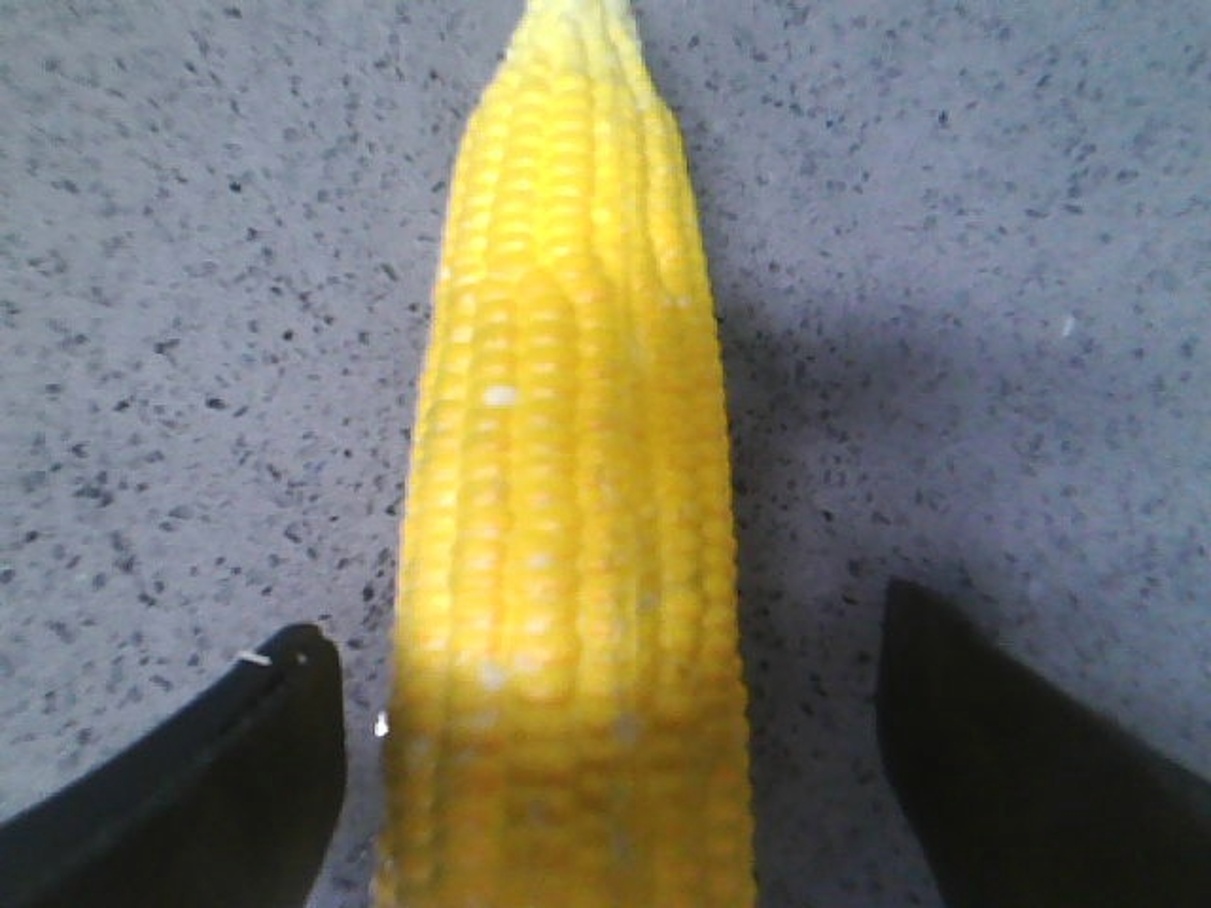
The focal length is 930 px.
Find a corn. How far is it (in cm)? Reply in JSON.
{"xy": [570, 736], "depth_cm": 11.3}
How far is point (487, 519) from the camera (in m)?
0.123
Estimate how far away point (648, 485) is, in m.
0.126
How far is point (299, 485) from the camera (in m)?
0.166
